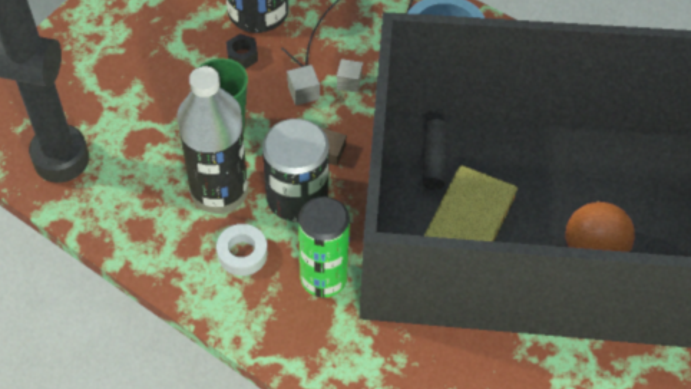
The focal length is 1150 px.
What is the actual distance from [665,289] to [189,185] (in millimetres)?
536

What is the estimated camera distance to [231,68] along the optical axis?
4.460 ft

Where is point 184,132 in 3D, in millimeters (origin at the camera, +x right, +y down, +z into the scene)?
(-174, -67, 1239)

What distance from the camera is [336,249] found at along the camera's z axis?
1210mm

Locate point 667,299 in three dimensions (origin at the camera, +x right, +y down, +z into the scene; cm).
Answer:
(32.3, 10.6, 118.9)

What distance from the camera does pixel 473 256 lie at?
1.149m

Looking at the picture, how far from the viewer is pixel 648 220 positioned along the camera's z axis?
1.358 m

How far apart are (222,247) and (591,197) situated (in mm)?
434

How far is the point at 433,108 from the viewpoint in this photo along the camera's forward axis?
1.427 metres

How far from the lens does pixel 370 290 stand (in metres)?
1.226

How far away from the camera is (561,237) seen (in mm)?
1344

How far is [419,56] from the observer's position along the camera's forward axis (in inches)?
53.05

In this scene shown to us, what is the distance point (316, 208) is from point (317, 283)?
0.343 feet

